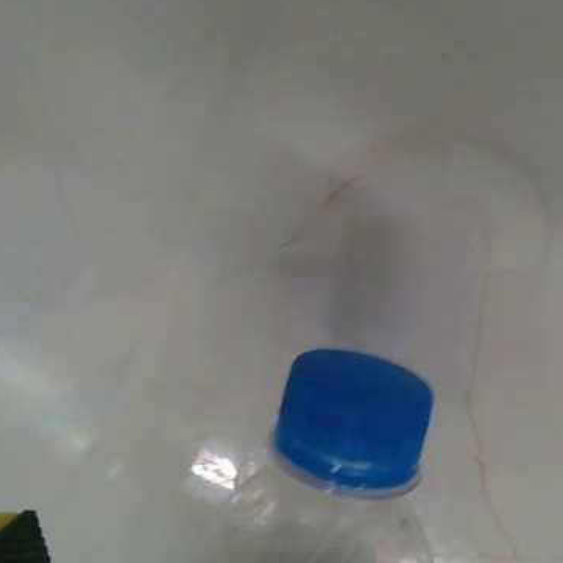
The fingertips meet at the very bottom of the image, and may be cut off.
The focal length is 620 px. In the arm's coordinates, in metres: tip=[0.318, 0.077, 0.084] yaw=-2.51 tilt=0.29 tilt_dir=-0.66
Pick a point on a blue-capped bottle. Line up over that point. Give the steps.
Blue-capped bottle: at (354, 424)
Where the gripper would land: (337, 477)
Error right in the picture: about 0.003 m
Error up in the picture: about 0.010 m
Picture right, in the arm's axes = (cos(yaw), sin(yaw)) = (cos(-2.51), sin(-2.51)) = (-0.807, -0.590)
Picture up, in the arm's axes = (-sin(yaw), cos(yaw)) = (0.590, -0.807)
Move = error right * picture right + error up * picture up = 0.003 * (-0.807, -0.590) + 0.010 * (0.590, -0.807) = (0.003, -0.010) m
Goal = tip + move = (0.318, 0.077) + (0.003, -0.010) = (0.321, 0.067) m
Distance to move = sqrt(0.003^2 + (-0.010)^2) = 0.010 m
Lined up already (within 0.02 m)? 0.010 < 0.02, so yes
